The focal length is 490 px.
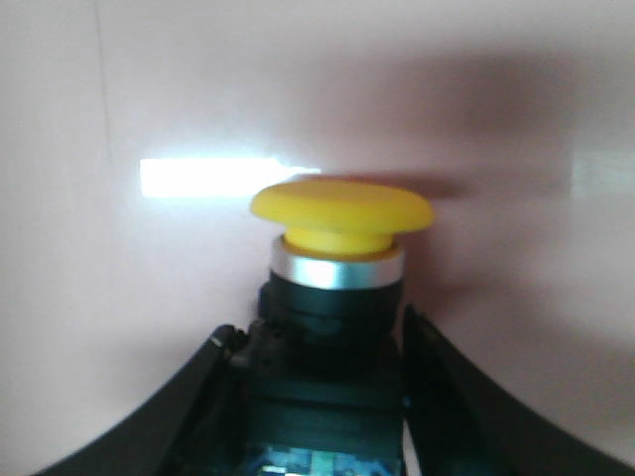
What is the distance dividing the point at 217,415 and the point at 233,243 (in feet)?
0.20

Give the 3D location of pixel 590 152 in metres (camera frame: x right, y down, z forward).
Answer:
(0.068, -0.018, 0.122)

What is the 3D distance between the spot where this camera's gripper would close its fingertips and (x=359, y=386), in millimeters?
25

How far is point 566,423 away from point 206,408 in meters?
0.10

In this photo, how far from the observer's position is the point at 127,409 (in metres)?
0.14

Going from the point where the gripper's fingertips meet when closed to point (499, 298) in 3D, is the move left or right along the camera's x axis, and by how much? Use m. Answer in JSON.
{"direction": "right", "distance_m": 0.046}

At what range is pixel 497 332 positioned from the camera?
0.13 m

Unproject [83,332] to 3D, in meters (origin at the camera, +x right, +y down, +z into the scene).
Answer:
(-0.065, 0.030, 0.139)

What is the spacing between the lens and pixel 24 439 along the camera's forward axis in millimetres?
146

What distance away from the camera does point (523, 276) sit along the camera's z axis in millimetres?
128

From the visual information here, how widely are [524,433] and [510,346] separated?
66 mm

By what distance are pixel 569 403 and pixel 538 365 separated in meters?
0.01

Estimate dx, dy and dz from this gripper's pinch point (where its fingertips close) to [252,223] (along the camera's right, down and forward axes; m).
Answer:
(-0.020, -0.033, 0.014)

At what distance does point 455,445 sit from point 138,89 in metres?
0.11

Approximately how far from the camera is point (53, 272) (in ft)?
0.45

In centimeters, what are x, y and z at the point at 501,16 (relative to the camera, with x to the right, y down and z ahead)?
(4.5, -5.1, 11.9)

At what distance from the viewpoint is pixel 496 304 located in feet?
0.42

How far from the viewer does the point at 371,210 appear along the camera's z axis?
0.305 feet

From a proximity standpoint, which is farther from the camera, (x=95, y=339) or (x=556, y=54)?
(x=95, y=339)

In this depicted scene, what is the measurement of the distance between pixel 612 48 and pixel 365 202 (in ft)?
0.25

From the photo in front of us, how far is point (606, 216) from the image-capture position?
0.407ft

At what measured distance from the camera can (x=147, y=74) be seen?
0.13 m

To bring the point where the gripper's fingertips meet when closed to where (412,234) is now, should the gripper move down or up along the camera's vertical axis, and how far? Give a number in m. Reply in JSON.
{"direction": "up", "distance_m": 0.030}
